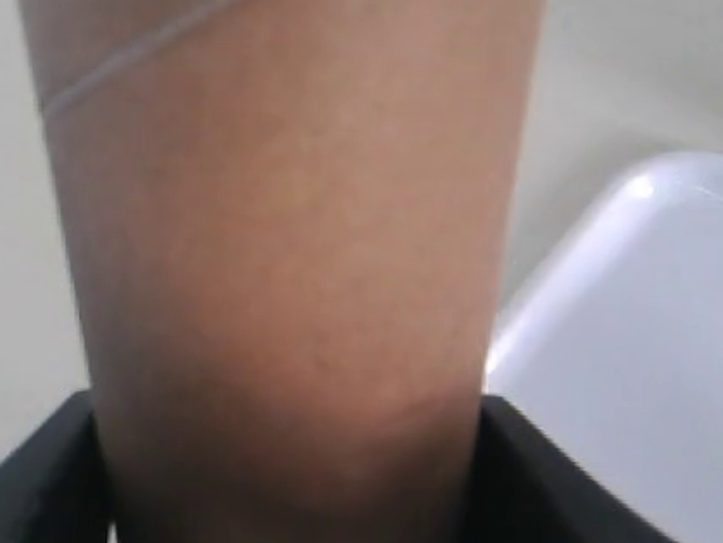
Camera-to-pixel (233, 530) range, in centimeters? -> About 9.4 cm
Camera-to-pixel (414, 188) range, in centimeters? -> About 7.7 cm
Camera-to-pixel (366, 193) range, in centimeters? -> About 7.5 cm
